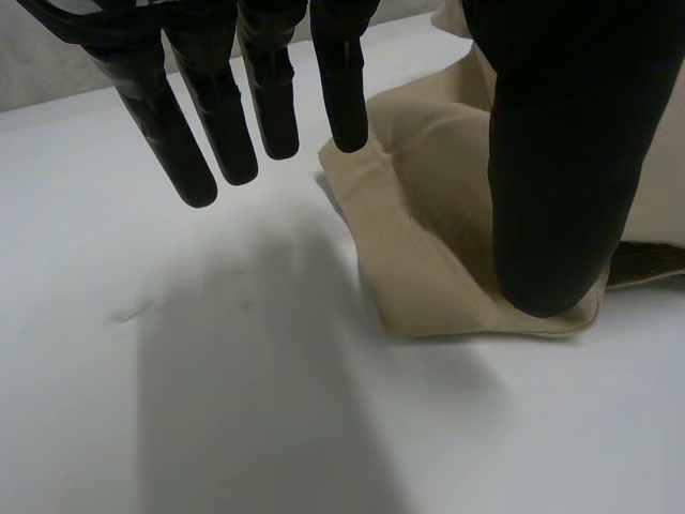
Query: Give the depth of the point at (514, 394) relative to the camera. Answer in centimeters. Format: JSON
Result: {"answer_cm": 13.5}
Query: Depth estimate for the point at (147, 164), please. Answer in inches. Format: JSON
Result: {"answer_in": 13.1}
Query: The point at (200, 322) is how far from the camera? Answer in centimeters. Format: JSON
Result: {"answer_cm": 17.7}
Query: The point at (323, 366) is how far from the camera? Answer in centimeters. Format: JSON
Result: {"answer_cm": 15.2}
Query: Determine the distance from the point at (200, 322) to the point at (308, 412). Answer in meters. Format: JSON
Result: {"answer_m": 0.067}
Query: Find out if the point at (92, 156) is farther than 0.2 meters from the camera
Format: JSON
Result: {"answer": true}
